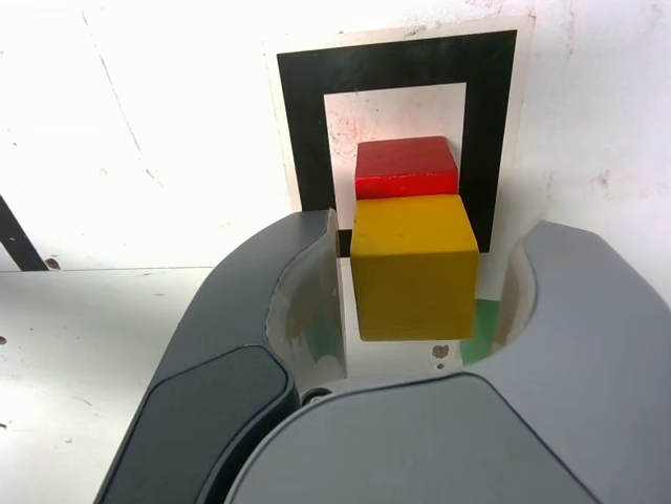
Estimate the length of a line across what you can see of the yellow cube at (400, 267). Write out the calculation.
True size ≈ 3.9 cm
Edge pixels: (352, 269), (477, 266)
Apparent size = sqrt((477 - 352)^2 + (269 - 266)^2) = 125 px
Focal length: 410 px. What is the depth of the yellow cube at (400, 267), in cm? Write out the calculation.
Depth = focal length * true size / apparent size = 410 * 3.9 / 125 = 12.8 cm
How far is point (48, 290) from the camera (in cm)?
26.8
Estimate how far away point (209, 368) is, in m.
0.073
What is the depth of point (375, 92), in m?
0.178
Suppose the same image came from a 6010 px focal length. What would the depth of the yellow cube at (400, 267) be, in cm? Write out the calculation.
Depth = focal length * true size / apparent size = 6010 * 3.9 / 125 = 187.5 cm
